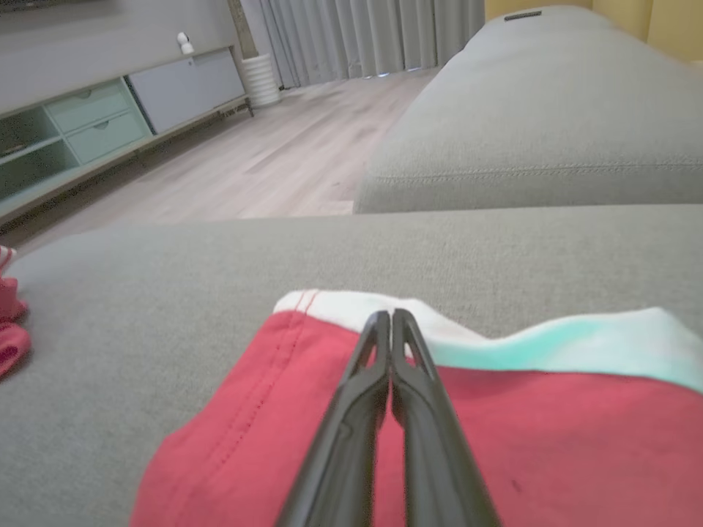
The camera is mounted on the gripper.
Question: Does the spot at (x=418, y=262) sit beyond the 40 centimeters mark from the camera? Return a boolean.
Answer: False

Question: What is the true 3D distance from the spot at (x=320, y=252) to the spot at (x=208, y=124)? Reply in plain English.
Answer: The distance separating the spot at (x=320, y=252) and the spot at (x=208, y=124) is roughly 320.7 centimeters.

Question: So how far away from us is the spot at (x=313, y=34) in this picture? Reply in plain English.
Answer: The picture puts the spot at (x=313, y=34) at a depth of 346.0 centimeters.

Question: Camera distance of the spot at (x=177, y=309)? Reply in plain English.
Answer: The spot at (x=177, y=309) has a depth from the camera of 25.0 centimeters.

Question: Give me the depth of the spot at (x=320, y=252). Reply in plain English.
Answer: The depth of the spot at (x=320, y=252) is 27.3 centimeters.

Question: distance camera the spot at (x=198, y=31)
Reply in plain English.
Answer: From the viewpoint of this photo, the spot at (x=198, y=31) is 292.3 centimeters away.

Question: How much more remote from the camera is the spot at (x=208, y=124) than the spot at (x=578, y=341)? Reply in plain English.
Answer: Relative to the spot at (x=578, y=341), the spot at (x=208, y=124) is further back by 297.9 centimeters.

